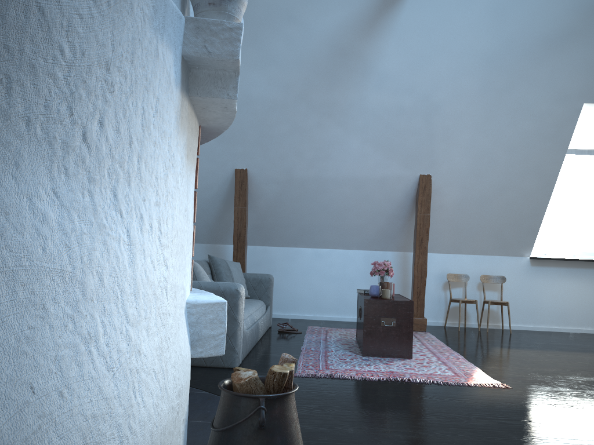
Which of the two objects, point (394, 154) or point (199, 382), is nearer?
point (199, 382)

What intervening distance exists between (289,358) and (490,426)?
1231 mm

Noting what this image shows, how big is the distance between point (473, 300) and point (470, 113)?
7.62 feet

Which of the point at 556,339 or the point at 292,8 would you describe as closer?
the point at 292,8

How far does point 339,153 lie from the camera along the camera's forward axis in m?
6.03

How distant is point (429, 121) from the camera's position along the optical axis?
225 inches

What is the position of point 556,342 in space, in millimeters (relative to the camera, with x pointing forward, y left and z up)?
(5733, -2893, -1335)

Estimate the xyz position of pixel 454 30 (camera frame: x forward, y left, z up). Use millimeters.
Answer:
(5120, -1567, 1908)

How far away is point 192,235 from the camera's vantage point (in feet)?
6.78

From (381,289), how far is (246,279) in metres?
1.77

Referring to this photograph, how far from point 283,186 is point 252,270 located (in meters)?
1.32

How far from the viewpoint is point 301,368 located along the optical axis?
12.5 ft

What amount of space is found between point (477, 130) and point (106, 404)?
5.49 metres

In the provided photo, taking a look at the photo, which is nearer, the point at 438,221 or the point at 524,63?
the point at 524,63

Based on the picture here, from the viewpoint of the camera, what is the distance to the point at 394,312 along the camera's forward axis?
4.41 meters

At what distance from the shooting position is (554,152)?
583 cm

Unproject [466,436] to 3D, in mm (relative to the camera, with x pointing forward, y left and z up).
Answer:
(2472, -815, -1030)

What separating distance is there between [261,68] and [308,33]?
625mm

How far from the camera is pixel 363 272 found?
22.5 feet

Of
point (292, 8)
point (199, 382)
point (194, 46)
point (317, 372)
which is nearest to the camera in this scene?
point (194, 46)

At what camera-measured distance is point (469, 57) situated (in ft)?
17.3

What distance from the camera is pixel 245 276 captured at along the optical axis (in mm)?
5934

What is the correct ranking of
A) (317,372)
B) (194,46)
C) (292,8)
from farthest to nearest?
(292,8)
(317,372)
(194,46)
